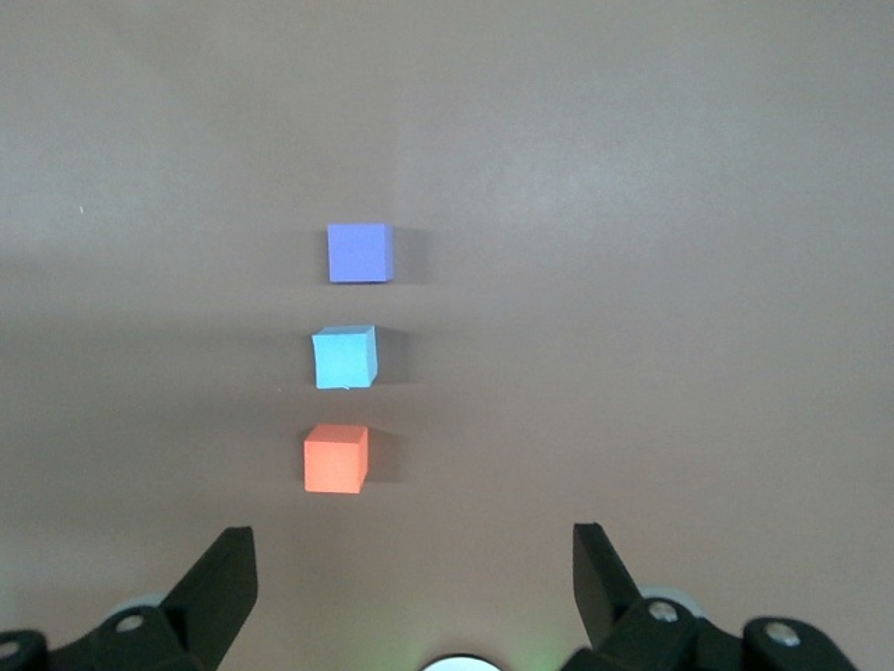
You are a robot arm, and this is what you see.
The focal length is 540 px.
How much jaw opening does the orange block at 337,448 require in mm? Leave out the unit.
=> 69
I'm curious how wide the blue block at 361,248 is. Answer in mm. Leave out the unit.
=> 66
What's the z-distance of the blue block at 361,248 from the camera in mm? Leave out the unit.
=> 568
